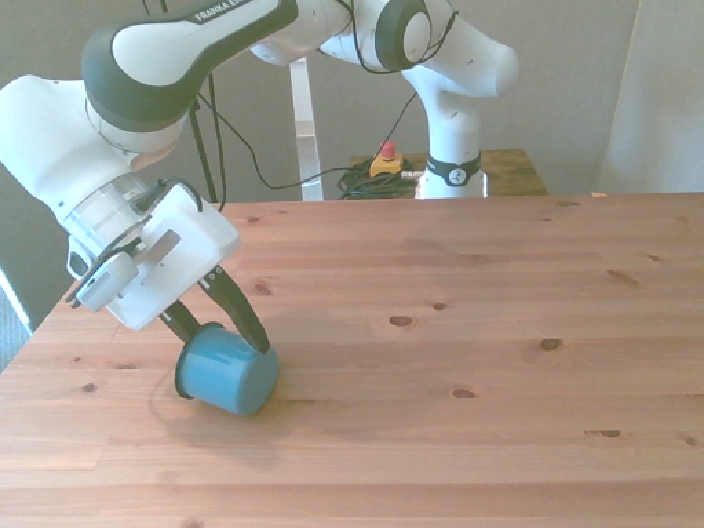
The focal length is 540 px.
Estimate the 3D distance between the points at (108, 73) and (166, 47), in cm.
5.4
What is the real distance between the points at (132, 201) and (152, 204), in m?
0.021
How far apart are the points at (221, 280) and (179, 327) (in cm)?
9.3
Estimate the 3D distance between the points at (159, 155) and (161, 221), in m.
0.120
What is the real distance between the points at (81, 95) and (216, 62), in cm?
14.3
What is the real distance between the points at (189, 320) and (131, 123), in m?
0.219
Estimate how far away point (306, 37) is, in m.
0.682
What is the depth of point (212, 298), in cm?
52.7
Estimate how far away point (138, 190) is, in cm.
52.1
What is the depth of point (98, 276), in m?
0.549
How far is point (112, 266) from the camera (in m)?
0.545
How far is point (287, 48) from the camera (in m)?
0.663
